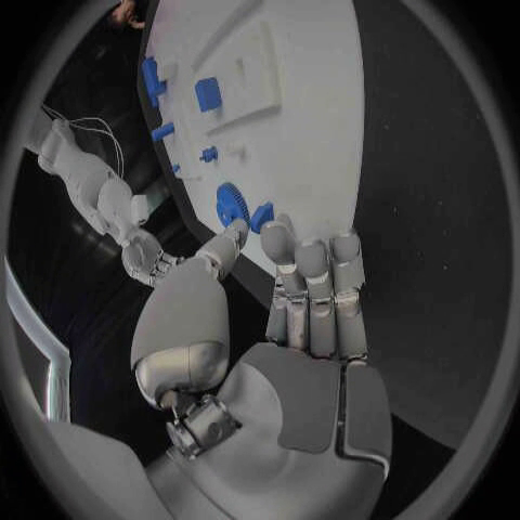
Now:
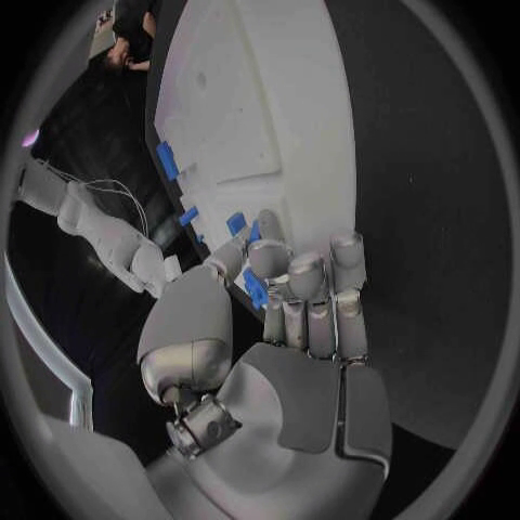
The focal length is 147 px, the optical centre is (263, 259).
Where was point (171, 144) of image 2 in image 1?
[157, 57]
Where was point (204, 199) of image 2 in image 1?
[181, 106]
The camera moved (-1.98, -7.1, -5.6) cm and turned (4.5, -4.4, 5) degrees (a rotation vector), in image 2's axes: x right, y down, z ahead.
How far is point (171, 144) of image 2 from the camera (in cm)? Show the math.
In image 1: (157, 57)
Lens distortion: too large to triangulate
Depth: about 19.1 cm
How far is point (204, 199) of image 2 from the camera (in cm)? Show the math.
In image 1: (181, 106)
Lens distortion: too large to triangulate
Depth: about 22.1 cm
